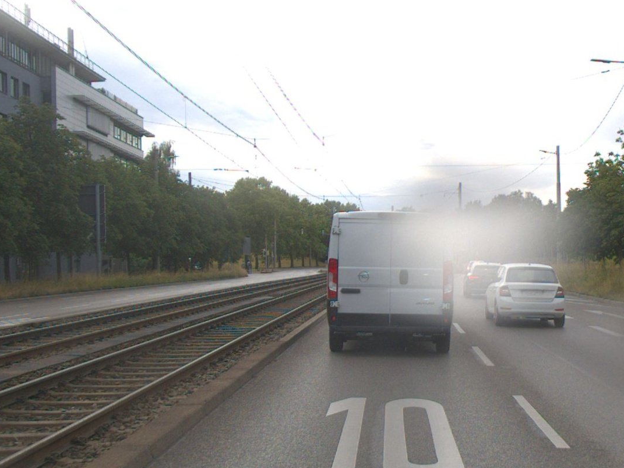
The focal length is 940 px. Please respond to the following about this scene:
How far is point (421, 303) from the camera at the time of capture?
14167 mm

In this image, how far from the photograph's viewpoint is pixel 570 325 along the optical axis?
21617mm

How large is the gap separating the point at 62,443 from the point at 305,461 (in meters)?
2.08

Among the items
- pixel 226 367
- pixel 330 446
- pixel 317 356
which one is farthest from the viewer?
pixel 317 356

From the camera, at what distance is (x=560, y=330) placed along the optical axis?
20.0 m

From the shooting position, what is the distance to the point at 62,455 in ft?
24.7

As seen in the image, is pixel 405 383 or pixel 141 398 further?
pixel 405 383

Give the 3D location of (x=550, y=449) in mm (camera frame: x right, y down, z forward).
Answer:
(1941, 1678, 7515)

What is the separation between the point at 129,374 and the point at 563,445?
23.8ft

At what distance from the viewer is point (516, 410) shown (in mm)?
9449

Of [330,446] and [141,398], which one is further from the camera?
[141,398]

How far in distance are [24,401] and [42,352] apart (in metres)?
5.41

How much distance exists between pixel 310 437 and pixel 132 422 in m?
1.88

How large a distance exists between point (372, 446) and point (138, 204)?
6824 cm

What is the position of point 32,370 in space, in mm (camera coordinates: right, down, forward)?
(-3691, 1739, 12904)

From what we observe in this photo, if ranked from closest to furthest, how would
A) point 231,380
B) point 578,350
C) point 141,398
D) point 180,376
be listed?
point 141,398
point 231,380
point 180,376
point 578,350

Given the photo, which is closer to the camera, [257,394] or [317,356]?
[257,394]

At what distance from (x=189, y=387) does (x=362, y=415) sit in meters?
2.88

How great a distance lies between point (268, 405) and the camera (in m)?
9.76

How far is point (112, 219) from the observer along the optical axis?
73.8 metres

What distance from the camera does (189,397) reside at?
987 cm

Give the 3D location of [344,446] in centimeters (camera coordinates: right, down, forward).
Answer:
(26, 164, 761)

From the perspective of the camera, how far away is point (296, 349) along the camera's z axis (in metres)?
15.6
